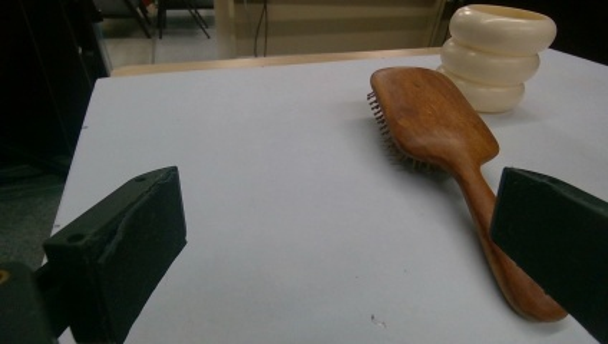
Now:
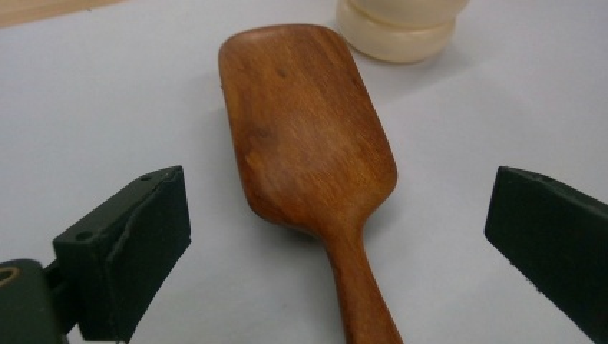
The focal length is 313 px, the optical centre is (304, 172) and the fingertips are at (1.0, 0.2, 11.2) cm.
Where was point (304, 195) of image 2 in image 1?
[440, 140]
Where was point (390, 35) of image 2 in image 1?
[476, 90]
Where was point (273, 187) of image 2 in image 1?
[418, 134]
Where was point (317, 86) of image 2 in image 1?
[440, 93]
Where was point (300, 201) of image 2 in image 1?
[437, 142]
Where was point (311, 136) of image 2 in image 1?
[440, 114]
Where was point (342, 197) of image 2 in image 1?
[465, 144]
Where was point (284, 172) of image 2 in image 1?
[425, 128]
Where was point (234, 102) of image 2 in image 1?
[386, 97]
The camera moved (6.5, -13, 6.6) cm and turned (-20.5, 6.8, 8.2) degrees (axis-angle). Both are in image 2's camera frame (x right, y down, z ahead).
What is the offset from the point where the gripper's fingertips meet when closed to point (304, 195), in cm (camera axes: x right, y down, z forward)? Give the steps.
Match in image 1: (440, 140)
Lens distortion: small
Without the rotation = (440, 140) rotated by (20.5, -6.8, -8.2) degrees = (396, 3)
Parallax in y = 3 - 195 = -192 px
Pixels from centre = 3 - 172 = -169 px
Depth = (focal length × move down - pixels from centre × move ahead) / parallax = (313 × (-13) - (-169) × 6.6) / (-192) = (-4069 - (-1115.4)) / (-192) = -2953.6 / (-192) = 15.4 cm
Right of the camera = (x - centre x) × depth / focal length = (304 - 304) × 15.4 / 313 = 0.0 cm
Down from the camera = (y - centre y) × depth / focal length = (195 - 172) × 15.4 / 313 = 1.1 cm
Offset = (right, down, depth) - fingertips = (0.0, 1.1, 15.4) - (1.0, 0.2, 11.2) = (-1.0, 0.9, 4.2) cm
Would the fingertips close on that exact spot? no
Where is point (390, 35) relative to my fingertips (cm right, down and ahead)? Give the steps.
Match in image 1: (476, 90)
Lens distortion: small
Without the rotation = (476, 90) rotated by (20.5, -6.8, -8.2) degrees = (434, -65)
Parallax in y = -65 - 35 = -100 px
Pixels from centre = -65 - 172 = -237 px
Depth = (focal length × move down - pixels from centre × move ahead) / parallax = (313 × (-13) - (-237) × 6.6) / (-100) = (-4069 - (-1564.2)) / (-100) = -2504.8 / (-100) = 25.0 cm
Right of the camera ≈ 7.0 cm
Down from the camera ≈ -11.1 cm
Offset = (right, down, depth) - fingertips = (7.0, -11.1, 25.0) - (1.0, 0.2, 11.2) = (6.0, -11.3, 13.8) cm
Would the fingertips close on that exact spot? no
